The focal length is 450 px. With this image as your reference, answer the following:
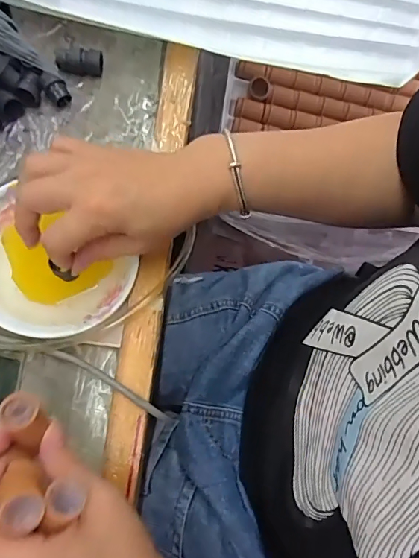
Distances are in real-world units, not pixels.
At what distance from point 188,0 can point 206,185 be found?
235 mm

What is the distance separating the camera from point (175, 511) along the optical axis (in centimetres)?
39.7

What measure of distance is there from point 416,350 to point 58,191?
0.243 meters

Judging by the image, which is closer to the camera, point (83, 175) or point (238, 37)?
point (83, 175)

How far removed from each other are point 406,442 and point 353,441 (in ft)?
0.164

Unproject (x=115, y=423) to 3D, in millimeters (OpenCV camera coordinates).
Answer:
(-70, 113, 334)

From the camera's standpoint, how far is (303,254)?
0.581 m

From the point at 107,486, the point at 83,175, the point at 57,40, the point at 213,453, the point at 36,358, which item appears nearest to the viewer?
the point at 107,486

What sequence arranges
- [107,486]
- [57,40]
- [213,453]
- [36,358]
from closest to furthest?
1. [107,486]
2. [36,358]
3. [213,453]
4. [57,40]

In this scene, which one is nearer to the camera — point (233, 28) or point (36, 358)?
point (36, 358)

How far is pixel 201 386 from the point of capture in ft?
1.374

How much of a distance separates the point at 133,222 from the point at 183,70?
0.670 feet

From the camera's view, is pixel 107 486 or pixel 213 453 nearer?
pixel 107 486

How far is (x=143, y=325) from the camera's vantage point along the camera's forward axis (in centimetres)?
35.7

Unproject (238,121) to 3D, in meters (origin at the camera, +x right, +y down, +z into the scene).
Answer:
(0.038, -0.189, 0.572)

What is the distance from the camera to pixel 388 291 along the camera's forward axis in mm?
256

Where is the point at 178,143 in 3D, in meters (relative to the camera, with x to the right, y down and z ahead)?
(-0.026, -0.116, 0.412)

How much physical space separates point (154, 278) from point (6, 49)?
225 mm

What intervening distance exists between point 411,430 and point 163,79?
373 millimetres

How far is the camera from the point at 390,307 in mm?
252

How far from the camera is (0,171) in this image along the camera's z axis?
0.412 meters

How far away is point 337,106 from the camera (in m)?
0.590

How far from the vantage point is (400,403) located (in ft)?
0.756
